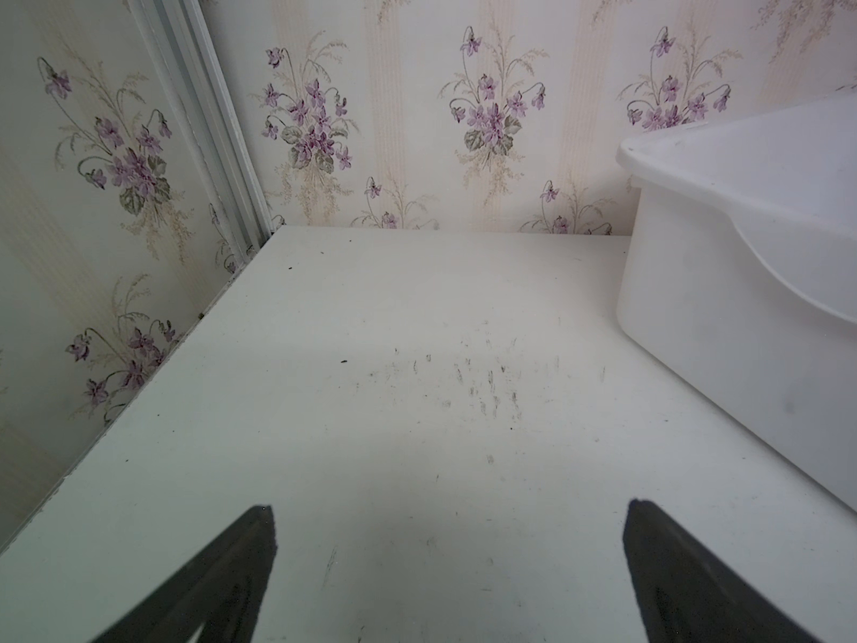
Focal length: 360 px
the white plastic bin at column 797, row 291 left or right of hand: Right
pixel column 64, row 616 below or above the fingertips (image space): Below
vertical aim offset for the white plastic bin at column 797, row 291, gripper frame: 18 mm up
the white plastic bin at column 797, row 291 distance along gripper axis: 102 mm
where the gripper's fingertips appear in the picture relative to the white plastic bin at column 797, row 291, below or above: Below
